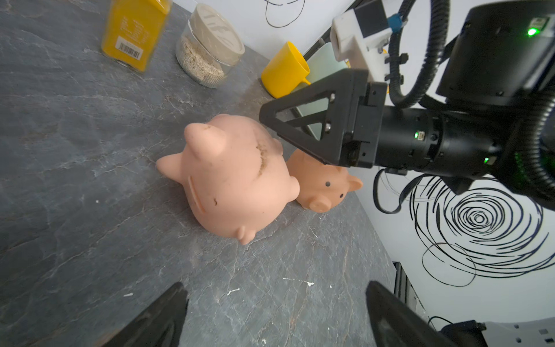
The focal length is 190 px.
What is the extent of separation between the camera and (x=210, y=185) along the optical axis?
5.99 inches

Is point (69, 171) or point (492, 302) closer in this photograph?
point (69, 171)

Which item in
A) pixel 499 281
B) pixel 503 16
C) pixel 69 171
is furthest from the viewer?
pixel 499 281

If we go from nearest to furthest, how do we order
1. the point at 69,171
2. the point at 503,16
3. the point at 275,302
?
1. the point at 503,16
2. the point at 69,171
3. the point at 275,302

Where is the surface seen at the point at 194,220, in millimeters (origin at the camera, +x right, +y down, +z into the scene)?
(-85, 44, 204)

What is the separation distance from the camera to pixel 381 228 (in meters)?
0.65

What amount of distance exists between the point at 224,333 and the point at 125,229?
0.400ft

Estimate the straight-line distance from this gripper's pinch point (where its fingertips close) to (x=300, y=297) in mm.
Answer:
200

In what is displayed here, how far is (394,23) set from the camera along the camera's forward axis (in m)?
0.17

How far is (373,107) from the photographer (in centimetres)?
15.0

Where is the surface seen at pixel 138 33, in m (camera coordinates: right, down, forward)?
(-0.141, -0.136, 0.199)

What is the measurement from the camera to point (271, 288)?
0.24 metres

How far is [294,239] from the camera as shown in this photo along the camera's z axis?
1.009 ft

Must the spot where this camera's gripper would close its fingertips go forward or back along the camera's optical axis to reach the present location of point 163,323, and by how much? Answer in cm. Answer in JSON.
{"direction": "back", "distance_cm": 2.3}

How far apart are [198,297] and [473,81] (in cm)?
27.5

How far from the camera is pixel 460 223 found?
54.2cm

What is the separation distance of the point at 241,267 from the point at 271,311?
5.8 cm

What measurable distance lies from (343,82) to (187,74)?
25.1 centimetres

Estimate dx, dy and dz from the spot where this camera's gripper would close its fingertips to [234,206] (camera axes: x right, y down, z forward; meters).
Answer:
(-0.032, -0.028, 0.057)

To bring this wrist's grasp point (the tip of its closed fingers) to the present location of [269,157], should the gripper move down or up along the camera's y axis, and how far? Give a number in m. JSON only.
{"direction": "up", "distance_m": 0.065}

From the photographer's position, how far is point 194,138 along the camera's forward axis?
0.14 meters

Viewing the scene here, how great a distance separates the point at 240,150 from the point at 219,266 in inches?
4.72

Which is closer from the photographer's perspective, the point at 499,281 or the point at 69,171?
the point at 69,171

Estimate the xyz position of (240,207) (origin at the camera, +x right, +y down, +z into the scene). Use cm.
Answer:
(-2.7, 2.4, 15.3)

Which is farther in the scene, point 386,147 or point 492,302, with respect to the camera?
point 492,302

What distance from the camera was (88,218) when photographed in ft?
0.48

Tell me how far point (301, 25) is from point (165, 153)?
1.943 feet
